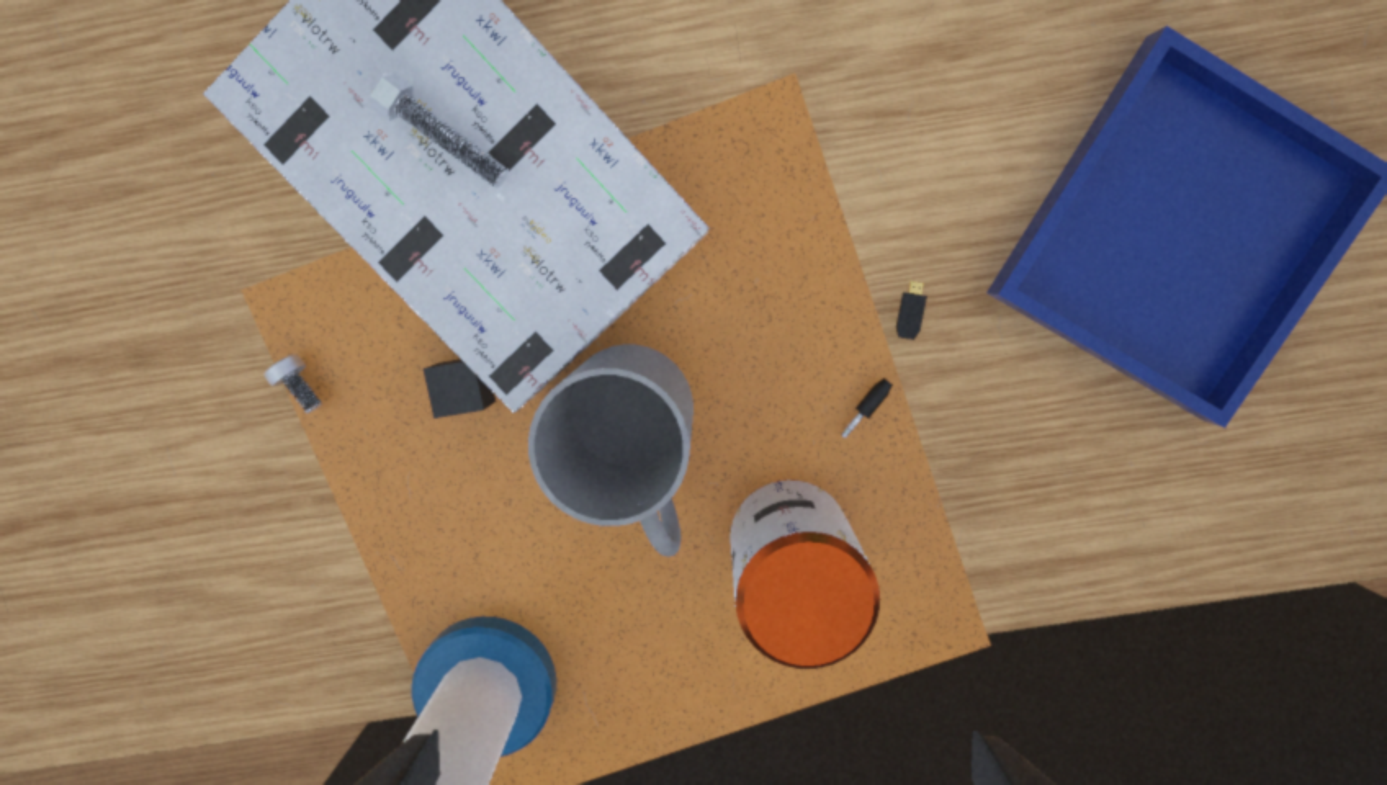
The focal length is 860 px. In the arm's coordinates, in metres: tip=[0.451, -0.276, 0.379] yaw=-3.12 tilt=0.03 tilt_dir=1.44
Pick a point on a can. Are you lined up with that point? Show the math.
Can: at (800, 576)
Where the gripper would land: (707, 381)
Gap right in the image ~ 0.046 m
Gap up in the image ~ -0.084 m
Image right, in the arm's axes = (cos(yaw), sin(yaw)) = (cos(-3.12), sin(-3.12)) = (-1.000, -0.022)
Image up, in the arm's axes = (-sin(yaw), cos(yaw)) = (0.022, -1.000)
Move = gap right * image right + gap up * image up = 0.046 * (-1.000, -0.022) + (-0.084) * (0.022, -1.000) = (-0.048, 0.083) m
Target = tip + move = (0.451, -0.276) + (-0.048, 0.083) = (0.403, -0.193) m
Distance to move = sqrt((-0.048)**2 + 0.083**2) = 0.096 m
Lined up (within 0.02 m)? 0.096 >= 0.02, so no
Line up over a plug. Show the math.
Plug: at (869, 403)
Where the gripper would land: (707, 381)
Gap right in the image ~ 0.098 m
Gap up in the image ~ -0.012 m
Image right, in the arm's axes = (cos(yaw), sin(yaw)) = (cos(-3.12), sin(-3.12)) = (-1.000, -0.022)
Image up, in the arm's axes = (-sin(yaw), cos(yaw)) = (0.022, -1.000)
Move = gap right * image right + gap up * image up = 0.098 * (-1.000, -0.022) + (-0.012) * (0.022, -1.000) = (-0.098, 0.010) m
Target = tip + move = (0.451, -0.276) + (-0.098, 0.010) = (0.353, -0.266) m
Distance to move = sqrt((-0.098)**2 + 0.010**2) = 0.099 m
Lined up before the move (within 0.02 m)? 0.099 >= 0.02, so no
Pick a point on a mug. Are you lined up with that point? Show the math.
Mug: at (617, 442)
Where the gripper would land: (707, 381)
Gap right in the image ~ -0.056 m
Gap up in the image ~ -0.038 m
Image right, in the arm's axes = (cos(yaw), sin(yaw)) = (cos(-3.12), sin(-3.12)) = (-1.000, -0.022)
Image up, in the arm's axes = (-sin(yaw), cos(yaw)) = (0.022, -1.000)
Move = gap right * image right + gap up * image up = -0.056 * (-1.000, -0.022) + (-0.038) * (0.022, -1.000) = (0.055, 0.039) m
Target = tip + move = (0.451, -0.276) + (0.055, 0.039) = (0.506, -0.237) m
Distance to move = sqrt(0.055**2 + 0.039**2) = 0.067 m
Lined up (within 0.02 m)? 0.067 >= 0.02, so no
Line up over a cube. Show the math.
Cube: at (457, 390)
Where the gripper would land: (707, 381)
Gap right in the image ~ -0.146 m
Gap up in the image ~ 0.000 m
Image right, in the arm's axes = (cos(yaw), sin(yaw)) = (cos(-3.12), sin(-3.12)) = (-1.000, -0.022)
Image up, in the arm's axes = (-sin(yaw), cos(yaw)) = (0.022, -1.000)
Move = gap right * image right + gap up * image up = -0.146 * (-1.000, -0.022) + 0.000 * (0.022, -1.000) = (0.146, 0.003) m
Target = tip + move = (0.451, -0.276) + (0.146, 0.003) = (0.597, -0.273) m
Distance to move = sqrt(0.146**2 + 0.003**2) = 0.146 m
Lined up before the move (within 0.02 m)? 0.146 >= 0.02, so no
